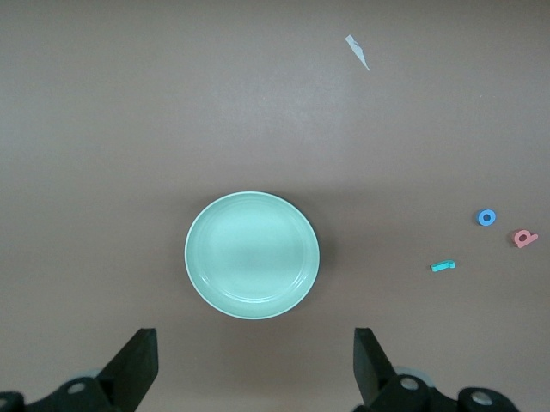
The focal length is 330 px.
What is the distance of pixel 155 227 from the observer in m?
0.51

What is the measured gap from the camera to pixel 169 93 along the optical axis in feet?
1.55

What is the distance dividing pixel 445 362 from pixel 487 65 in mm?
458

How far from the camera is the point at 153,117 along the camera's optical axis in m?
0.48

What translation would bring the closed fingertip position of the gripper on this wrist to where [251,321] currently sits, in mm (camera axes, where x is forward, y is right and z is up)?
(374, -32, -119)

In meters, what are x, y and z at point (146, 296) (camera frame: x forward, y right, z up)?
(0.535, -0.212, -0.140)

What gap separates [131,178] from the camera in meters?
0.50

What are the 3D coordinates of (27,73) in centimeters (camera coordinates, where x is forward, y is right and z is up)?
(47.2, -35.7, 19.5)

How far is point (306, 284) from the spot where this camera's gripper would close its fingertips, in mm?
346

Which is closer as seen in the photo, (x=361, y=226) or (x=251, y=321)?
(x=361, y=226)

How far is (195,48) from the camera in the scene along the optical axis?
460 millimetres

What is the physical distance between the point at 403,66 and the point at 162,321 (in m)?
0.53

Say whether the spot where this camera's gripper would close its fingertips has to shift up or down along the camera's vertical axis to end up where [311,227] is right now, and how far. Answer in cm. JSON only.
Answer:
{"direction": "up", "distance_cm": 3.6}

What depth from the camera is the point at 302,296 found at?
498 millimetres

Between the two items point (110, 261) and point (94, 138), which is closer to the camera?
point (94, 138)

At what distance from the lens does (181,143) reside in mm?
486

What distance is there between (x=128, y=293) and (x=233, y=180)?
0.25 meters

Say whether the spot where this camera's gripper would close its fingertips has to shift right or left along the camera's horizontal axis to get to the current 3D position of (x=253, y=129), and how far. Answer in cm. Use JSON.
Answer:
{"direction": "left", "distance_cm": 2.5}

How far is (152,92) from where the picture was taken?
0.47 meters

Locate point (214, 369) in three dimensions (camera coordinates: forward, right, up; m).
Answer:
(0.558, -0.106, -0.269)

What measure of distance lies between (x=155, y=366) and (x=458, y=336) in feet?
1.75

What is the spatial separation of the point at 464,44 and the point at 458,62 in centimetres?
2.4

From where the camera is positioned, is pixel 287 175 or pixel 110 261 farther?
pixel 110 261

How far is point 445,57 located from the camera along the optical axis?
0.45m

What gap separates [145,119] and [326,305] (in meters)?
0.39
